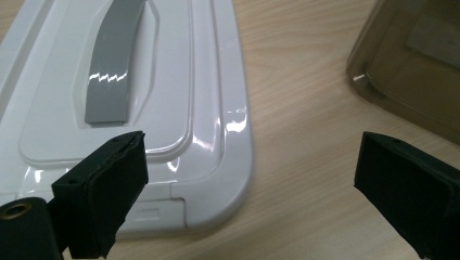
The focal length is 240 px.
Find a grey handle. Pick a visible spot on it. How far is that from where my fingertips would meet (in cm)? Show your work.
Where the fingertips would meet: at (251, 143), depth ≈ 11.2 cm
Grey handle: at (107, 94), depth ≈ 14.3 cm
Ahead = object depth - fingertip depth = 14.3 - 11.2 = 3.1 cm
Right of the fingertips ≈ -8.5 cm
Down from the fingertips ≈ -2.8 cm
Total distance = √(ahead² + right² + down²) = √(3.1² + (-8.5)² + (-2.8)²) = 9.5 cm
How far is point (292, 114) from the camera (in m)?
0.161
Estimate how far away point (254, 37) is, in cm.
19.4
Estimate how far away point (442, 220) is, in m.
0.060
